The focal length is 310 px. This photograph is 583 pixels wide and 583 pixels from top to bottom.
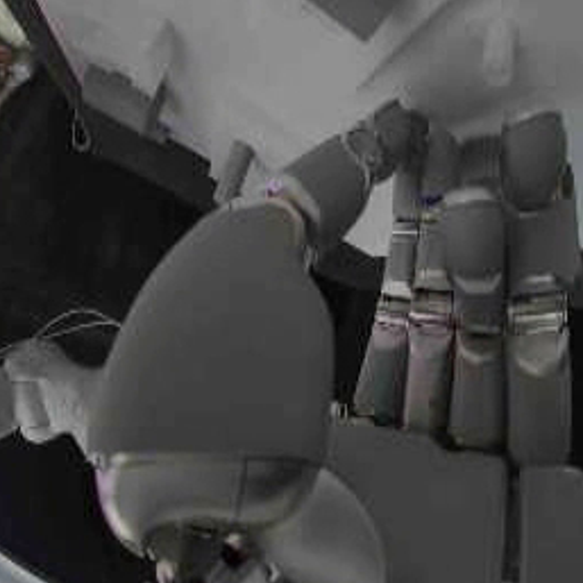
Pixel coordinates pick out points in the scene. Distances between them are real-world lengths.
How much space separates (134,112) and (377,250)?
266 mm

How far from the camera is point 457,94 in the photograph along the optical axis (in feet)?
0.316

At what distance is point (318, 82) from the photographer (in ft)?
0.406

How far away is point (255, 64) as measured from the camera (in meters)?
0.134

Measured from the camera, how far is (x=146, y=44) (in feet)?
0.416

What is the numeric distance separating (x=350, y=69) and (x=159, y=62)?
0.109 metres

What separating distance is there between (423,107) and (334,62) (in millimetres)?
41

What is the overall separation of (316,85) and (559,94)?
10.2cm

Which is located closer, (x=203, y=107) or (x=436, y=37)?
(x=436, y=37)

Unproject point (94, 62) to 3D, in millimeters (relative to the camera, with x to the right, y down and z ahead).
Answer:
(-143, -119, 166)

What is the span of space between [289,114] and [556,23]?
0.135 meters

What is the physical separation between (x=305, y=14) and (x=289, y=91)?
5.0 cm

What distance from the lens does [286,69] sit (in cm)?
12.6

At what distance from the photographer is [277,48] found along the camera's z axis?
11.6 cm

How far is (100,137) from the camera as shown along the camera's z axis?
1.417 ft

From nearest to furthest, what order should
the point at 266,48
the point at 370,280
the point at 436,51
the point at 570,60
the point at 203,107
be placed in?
1. the point at 570,60
2. the point at 436,51
3. the point at 266,48
4. the point at 203,107
5. the point at 370,280

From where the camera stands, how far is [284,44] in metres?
0.111

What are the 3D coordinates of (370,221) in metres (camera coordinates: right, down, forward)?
(0.069, -0.049, 0.259)

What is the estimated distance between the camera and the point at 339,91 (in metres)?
0.123

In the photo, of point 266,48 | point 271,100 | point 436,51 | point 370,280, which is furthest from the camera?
point 370,280

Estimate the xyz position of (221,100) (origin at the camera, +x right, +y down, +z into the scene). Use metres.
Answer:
(-0.047, -0.094, 0.177)
